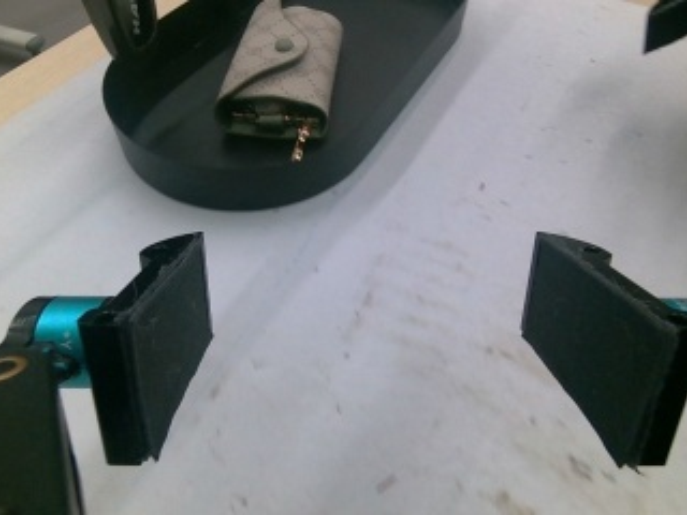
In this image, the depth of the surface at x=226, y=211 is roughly 23 cm.
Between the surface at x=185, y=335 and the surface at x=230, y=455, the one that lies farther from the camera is the surface at x=230, y=455.
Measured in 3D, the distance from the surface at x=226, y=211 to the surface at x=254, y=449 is 12 cm.
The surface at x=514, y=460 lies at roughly 17 cm from the camera.
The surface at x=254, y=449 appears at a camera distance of 17 cm.
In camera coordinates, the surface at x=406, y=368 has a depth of 19 cm.
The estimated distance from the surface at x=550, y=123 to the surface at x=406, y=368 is 19 cm.
